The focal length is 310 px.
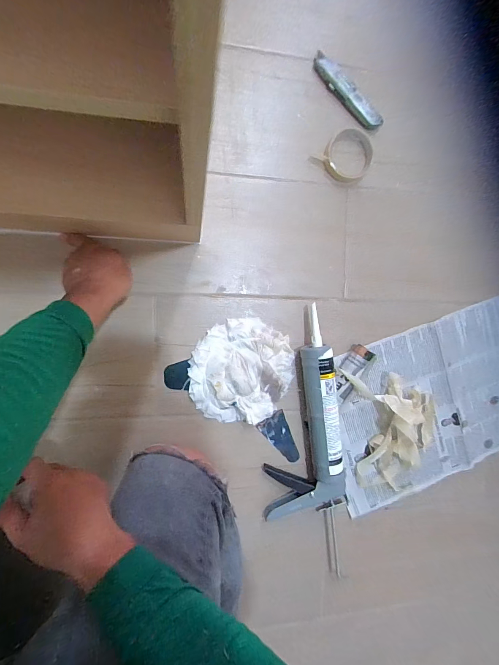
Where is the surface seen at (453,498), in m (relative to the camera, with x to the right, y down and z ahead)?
(0.444, 0.361, 0.685)

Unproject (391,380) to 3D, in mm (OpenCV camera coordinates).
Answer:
(262, 89, 581)

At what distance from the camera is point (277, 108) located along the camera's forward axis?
54.1 cm

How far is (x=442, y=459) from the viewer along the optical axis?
644 millimetres

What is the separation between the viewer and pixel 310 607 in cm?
60.4

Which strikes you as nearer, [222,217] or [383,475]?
[222,217]

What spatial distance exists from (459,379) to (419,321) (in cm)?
15.4

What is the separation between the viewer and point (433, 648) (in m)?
0.777

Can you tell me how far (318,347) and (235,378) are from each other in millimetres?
148

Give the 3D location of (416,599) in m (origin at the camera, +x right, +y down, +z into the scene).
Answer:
(0.419, 0.669, 0.789)

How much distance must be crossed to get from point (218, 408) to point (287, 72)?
0.585m

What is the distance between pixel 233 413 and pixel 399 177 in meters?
0.523

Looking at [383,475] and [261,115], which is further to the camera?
[383,475]

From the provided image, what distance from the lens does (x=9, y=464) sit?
243mm

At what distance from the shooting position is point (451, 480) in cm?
65.5

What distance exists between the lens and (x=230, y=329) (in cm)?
53.1

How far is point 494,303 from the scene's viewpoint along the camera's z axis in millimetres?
695

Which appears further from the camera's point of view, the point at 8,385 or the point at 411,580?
the point at 411,580

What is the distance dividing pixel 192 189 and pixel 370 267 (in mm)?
369

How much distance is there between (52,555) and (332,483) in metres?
0.414

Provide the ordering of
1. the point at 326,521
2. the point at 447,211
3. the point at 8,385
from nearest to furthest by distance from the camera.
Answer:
the point at 8,385, the point at 447,211, the point at 326,521

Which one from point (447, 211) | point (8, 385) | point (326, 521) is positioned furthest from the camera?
point (326, 521)

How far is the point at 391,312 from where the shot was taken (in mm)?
603
